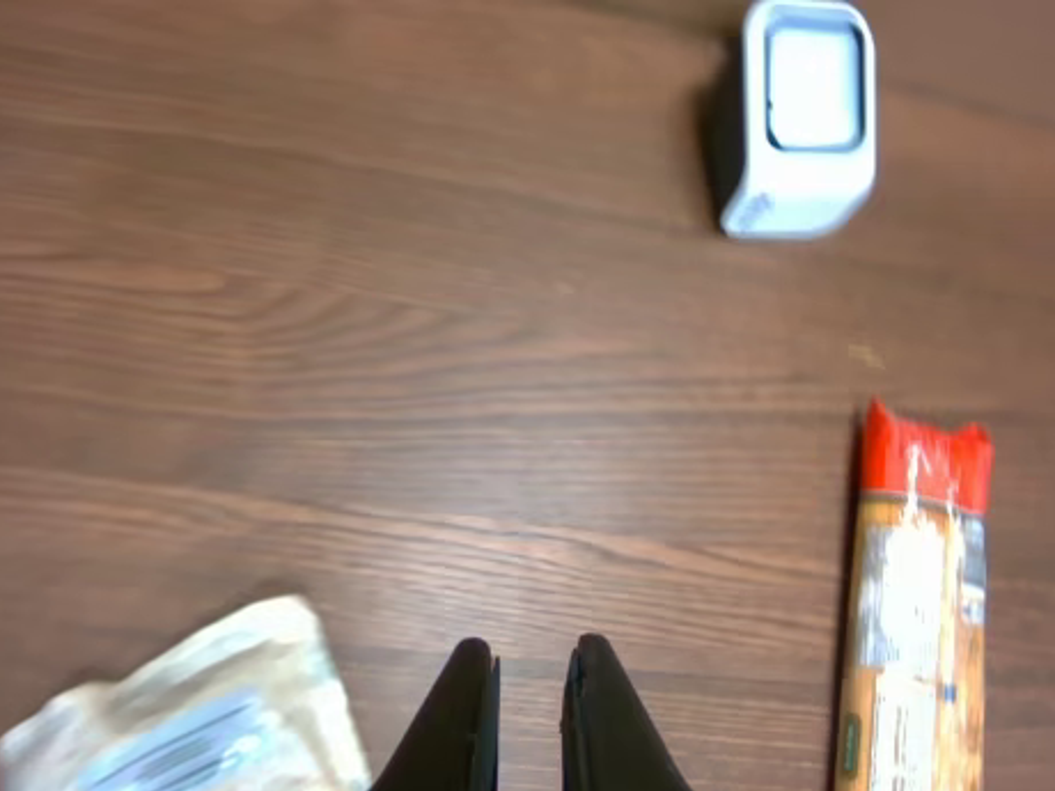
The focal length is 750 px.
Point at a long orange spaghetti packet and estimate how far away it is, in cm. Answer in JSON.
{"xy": [909, 760], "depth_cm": 39.6}
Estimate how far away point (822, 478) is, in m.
0.47
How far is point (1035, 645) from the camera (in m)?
0.47
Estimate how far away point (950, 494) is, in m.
0.44
